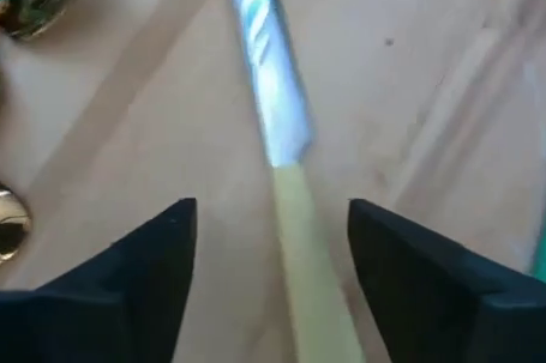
gap between jaw tips and the cream-handled knife at (279, 159)?
2.7 centimetres
